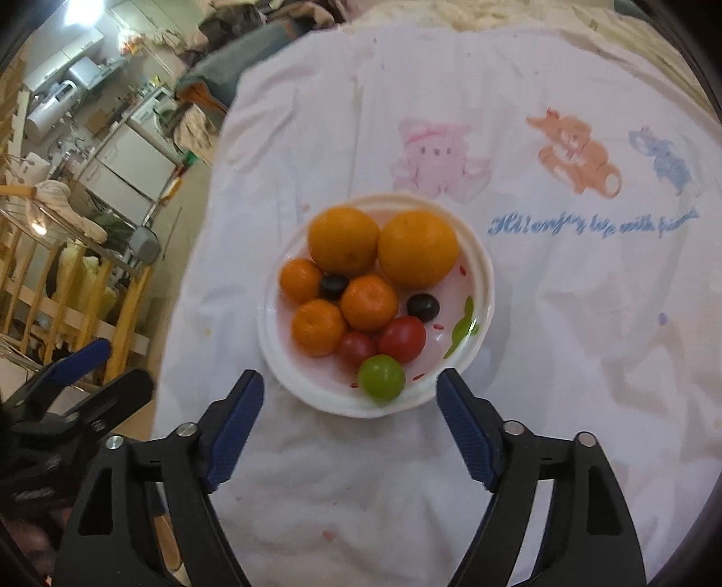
what depth is the spot at 293,398 at
[1] 54 mm
[2] 445 mm
[3] 220 mm
[4] 108 mm
[3]

Could you figure out which of the white plate @ 480,275 and the spot at 265,164 is farther away?
[1] the white plate @ 480,275
[2] the spot at 265,164
[2]

Compute the depth of the green fruit @ 381,377 in camera coordinates.
[1] 30 mm
[2] 96 mm
[3] 54 mm
[4] 171 mm
[4]

